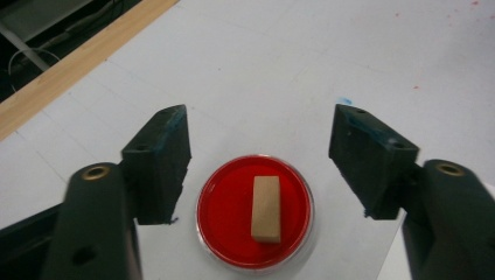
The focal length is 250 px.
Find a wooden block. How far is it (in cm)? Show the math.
Location: (265, 218)
Edges: (252, 209), (279, 209)
Span in pixels = 279 - 252 = 27 px
Actual span ≈ 1.5 cm
Distance from the camera = focal length · actual span / span in pixels = 250 · 1.5 / 27 = 13.9 cm
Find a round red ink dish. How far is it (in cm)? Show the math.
Location: (255, 258)
Edges: (228, 266), (281, 162)
Span in pixels = √((281 - 228)² + (266 - 162)²) = 117 px
Actual span ≈ 7.6 cm
Distance from the camera = focal length · actual span / span in pixels = 250 · 7.6 / 117 = 16.2 cm
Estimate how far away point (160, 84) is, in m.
0.267
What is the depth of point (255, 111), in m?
0.228
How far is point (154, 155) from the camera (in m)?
0.076
